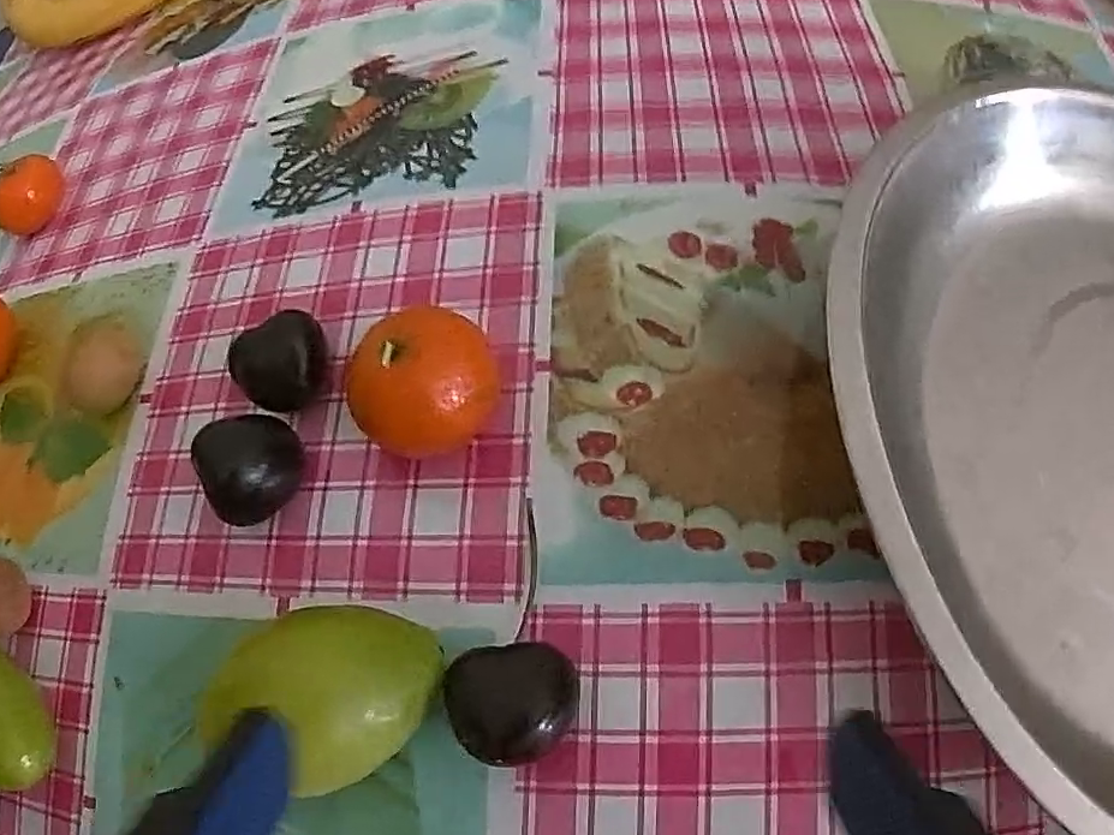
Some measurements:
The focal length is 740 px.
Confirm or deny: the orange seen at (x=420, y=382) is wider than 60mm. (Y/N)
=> N.
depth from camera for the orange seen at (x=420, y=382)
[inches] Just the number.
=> 6.1
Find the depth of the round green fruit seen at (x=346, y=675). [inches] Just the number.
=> 5.2
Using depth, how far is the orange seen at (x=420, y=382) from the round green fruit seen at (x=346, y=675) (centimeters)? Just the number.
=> 6.4
